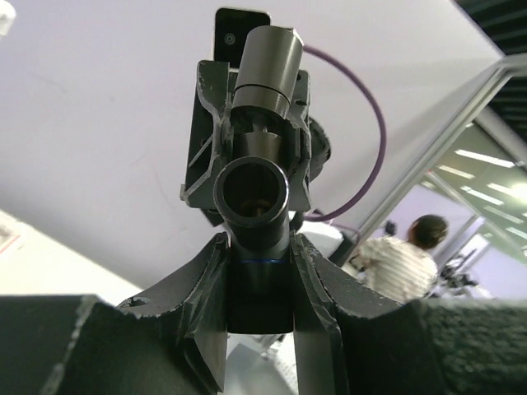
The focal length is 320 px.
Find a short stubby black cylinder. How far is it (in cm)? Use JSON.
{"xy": [251, 188], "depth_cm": 11.7}
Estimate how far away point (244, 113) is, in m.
0.154
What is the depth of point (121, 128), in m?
0.701
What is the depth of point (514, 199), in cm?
391.0
